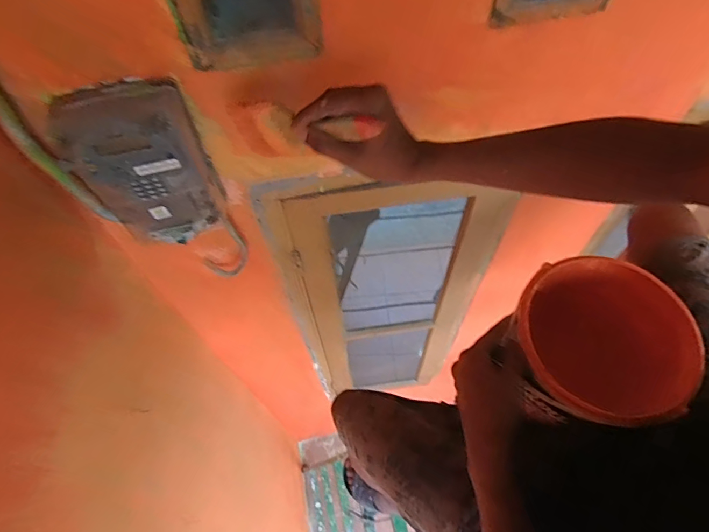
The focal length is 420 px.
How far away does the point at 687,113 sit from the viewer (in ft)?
2.317

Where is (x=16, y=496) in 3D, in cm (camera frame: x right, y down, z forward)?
(-33.5, 22.8, 41.9)

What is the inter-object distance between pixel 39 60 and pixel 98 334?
13.77 inches

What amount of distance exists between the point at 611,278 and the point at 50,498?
659 mm

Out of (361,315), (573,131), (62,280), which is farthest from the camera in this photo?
(361,315)

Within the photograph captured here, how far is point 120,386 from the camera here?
620 mm

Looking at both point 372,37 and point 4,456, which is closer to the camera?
point 4,456

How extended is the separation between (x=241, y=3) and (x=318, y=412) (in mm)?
2263

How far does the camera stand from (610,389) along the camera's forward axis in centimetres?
42.4

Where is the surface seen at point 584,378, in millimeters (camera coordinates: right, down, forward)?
(234, 115, 431)

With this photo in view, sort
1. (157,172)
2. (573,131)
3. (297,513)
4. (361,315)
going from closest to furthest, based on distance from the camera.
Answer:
(573,131)
(157,172)
(361,315)
(297,513)

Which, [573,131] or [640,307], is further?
[640,307]

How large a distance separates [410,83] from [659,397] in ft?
1.529

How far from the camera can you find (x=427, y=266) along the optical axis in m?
1.763

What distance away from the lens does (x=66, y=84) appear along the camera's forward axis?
0.460 meters

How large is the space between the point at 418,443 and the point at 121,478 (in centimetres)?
41.2

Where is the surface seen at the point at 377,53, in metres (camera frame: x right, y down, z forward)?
(0.030, -0.274, 0.547)

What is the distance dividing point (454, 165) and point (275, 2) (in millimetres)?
299

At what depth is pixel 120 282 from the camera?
2.239 feet

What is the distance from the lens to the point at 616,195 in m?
0.399

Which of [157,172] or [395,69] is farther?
[395,69]

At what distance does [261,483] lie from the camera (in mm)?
1866

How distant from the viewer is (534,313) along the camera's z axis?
46.3 cm
